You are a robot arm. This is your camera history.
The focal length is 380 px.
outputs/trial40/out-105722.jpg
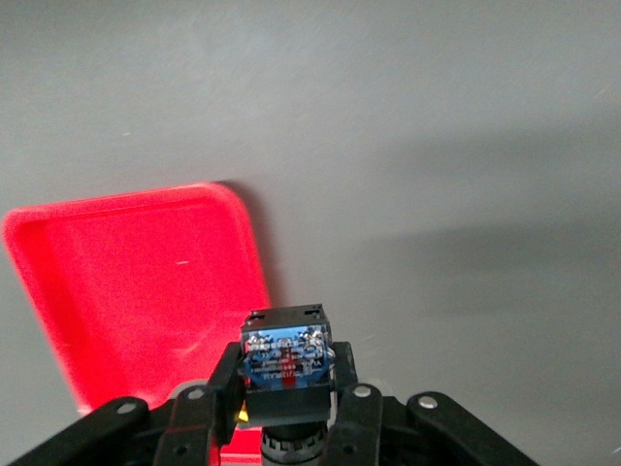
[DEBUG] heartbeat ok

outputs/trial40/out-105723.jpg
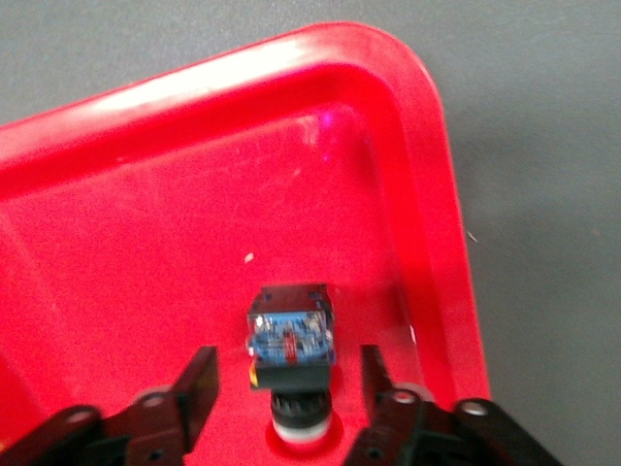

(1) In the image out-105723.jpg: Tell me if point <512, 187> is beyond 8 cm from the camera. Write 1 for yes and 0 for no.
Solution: 1
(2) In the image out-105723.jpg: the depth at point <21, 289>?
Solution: 19.0 cm
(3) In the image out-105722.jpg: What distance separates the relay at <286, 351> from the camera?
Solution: 13.8 cm
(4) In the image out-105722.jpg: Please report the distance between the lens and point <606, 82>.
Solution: 27.3 cm
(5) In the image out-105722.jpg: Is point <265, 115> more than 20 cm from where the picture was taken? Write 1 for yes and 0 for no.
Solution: 1
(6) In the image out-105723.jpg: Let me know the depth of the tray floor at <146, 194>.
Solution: 17.0 cm
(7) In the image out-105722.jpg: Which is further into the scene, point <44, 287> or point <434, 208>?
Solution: point <44, 287>
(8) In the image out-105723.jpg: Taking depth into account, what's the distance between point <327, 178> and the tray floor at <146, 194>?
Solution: 8.3 cm
